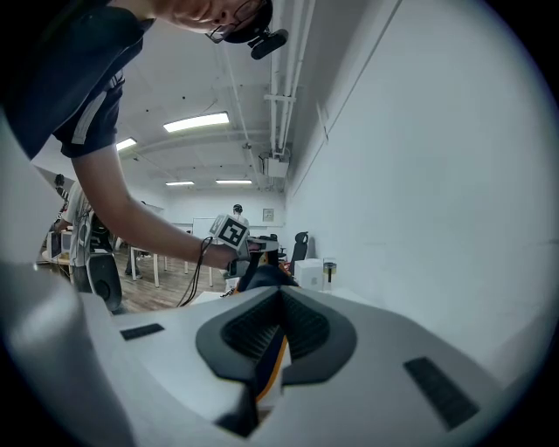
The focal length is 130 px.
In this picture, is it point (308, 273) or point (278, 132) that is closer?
point (308, 273)

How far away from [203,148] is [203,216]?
2.540 m

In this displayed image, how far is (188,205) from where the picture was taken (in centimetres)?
462.3

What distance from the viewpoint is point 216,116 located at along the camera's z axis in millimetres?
1543

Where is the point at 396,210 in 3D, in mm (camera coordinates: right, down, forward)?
(521, -44, 476)

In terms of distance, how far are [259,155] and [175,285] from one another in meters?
3.390

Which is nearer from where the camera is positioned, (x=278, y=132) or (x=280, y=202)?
(x=278, y=132)

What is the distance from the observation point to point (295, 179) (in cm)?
313.7

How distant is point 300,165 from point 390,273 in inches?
100.50

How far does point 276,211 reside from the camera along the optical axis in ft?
16.258

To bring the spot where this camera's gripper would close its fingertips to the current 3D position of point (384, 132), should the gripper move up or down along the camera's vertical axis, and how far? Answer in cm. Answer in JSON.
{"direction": "up", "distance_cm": 50.0}

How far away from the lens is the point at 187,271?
2.913 m

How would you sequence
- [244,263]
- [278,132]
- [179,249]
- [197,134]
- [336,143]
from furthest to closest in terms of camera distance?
[197,134]
[278,132]
[336,143]
[244,263]
[179,249]

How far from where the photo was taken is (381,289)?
0.517 metres

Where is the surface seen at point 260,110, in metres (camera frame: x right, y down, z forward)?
(-0.380, -2.242, 2.212)

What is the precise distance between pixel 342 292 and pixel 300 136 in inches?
108.13

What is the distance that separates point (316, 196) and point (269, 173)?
234.5 centimetres

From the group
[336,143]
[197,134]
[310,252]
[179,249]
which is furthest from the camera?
[197,134]

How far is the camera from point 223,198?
188.47 inches

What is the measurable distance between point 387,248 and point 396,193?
26.0cm

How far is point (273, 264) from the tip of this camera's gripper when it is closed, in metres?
0.325

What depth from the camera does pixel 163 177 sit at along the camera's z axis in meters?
4.226

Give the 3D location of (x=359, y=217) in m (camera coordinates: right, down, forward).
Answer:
(0.505, -0.017, 0.760)

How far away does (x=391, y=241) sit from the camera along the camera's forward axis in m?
0.497

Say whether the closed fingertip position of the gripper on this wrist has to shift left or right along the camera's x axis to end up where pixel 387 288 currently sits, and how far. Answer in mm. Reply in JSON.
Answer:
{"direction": "right", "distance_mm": 517}

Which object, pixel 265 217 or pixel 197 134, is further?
pixel 265 217

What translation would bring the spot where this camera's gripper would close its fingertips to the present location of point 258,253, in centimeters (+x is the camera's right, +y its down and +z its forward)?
(-5.2, 4.2, 26.4)
